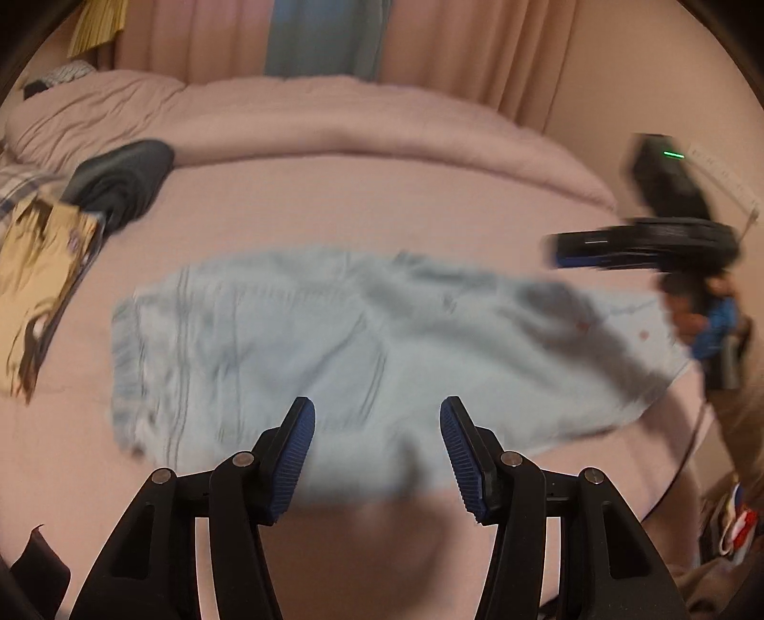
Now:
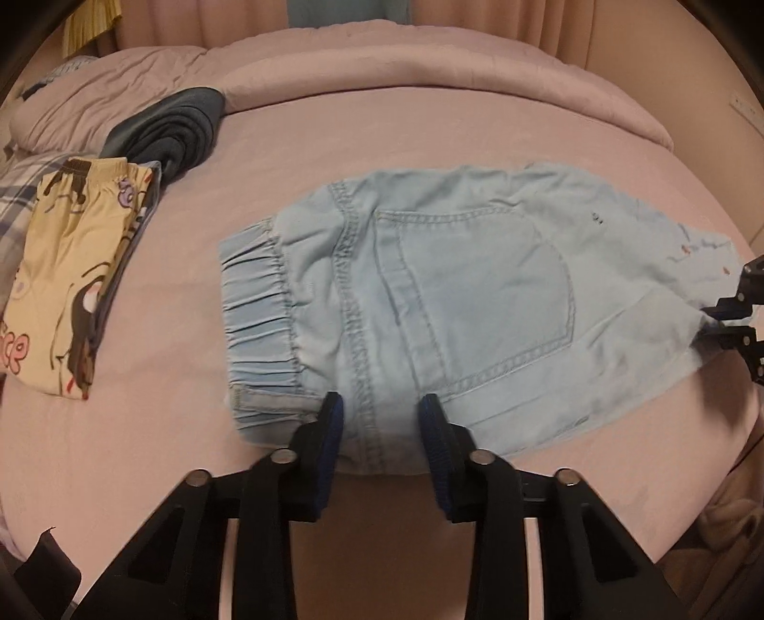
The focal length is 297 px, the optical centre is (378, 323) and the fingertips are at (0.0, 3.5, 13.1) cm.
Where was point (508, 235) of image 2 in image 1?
[332, 321]
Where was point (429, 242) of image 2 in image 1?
[257, 324]
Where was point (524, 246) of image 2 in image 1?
[344, 332]
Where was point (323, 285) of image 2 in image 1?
[165, 352]
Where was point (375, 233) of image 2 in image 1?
[213, 314]
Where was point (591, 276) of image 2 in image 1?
[414, 364]
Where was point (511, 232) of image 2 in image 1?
[336, 318]
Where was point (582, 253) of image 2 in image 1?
[412, 341]
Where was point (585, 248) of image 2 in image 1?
[419, 335]
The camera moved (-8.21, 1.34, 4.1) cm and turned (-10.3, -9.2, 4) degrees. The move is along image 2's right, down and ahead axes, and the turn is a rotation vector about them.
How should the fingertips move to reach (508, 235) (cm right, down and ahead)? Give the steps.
Match in image 1: (332, 321)
Lens distortion: too large to triangulate
Depth by eye ~ 16.4 cm
Right of the camera ~ 8.0 cm
Down from the camera ~ -5.4 cm
Offset = (right, down, depth) - fingertips = (8.0, -5.4, 16.4) - (0.0, 3.5, 13.1) = (8.0, -8.9, 3.3) cm
Between the fingers? no
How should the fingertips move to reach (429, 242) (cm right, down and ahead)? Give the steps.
Match in image 1: (257, 324)
Lens distortion: too large to triangulate
Depth by eye ~ 16.0 cm
Right of the camera = (x - centre x) * depth / focal length = (429 - 378) * 16.0 / 297 = 2.7 cm
Down from the camera = (y - centre y) * depth / focal length = (242 - 323) * 16.0 / 297 = -4.4 cm
Offset = (right, down, depth) - fingertips = (2.7, -4.4, 16.0) - (0.0, 3.5, 13.1) = (2.7, -7.9, 2.9) cm
Between the fingers? no
